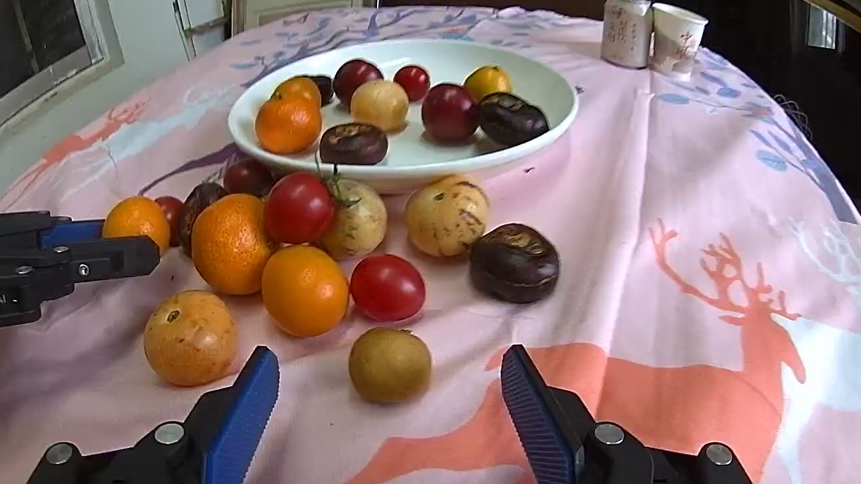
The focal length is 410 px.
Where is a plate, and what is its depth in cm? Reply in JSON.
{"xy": [439, 57], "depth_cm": 36.6}
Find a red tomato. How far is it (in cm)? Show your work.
Pixel: (387, 288)
Edge pixels: (350, 287), (425, 287)
Size in the image = 425 − 350 = 75 px
Real size ≈ 3.0 cm
Distance from the camera = focal length × real size / size in the image = 410 × 3.0 / 75 = 16.4 cm
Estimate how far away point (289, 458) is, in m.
0.127
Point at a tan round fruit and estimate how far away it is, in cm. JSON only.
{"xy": [191, 336], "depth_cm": 14.3}
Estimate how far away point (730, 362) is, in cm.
12.5
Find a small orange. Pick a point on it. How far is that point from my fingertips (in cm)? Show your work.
Where the fingertips would meet: at (395, 361), depth ≈ 12.9 cm
Small orange: at (302, 285), depth ≈ 15.5 cm
Ahead = object depth − fingertip depth = 15.5 − 12.9 = 2.6 cm
Right of the fingertips ≈ -3.5 cm
Down from the fingertips ≈ -2.2 cm
Total distance = √(ahead² + right² + down²) = √(2.6² + (-3.5)² + (-2.2)²) = 4.9 cm
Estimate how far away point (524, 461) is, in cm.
11.9
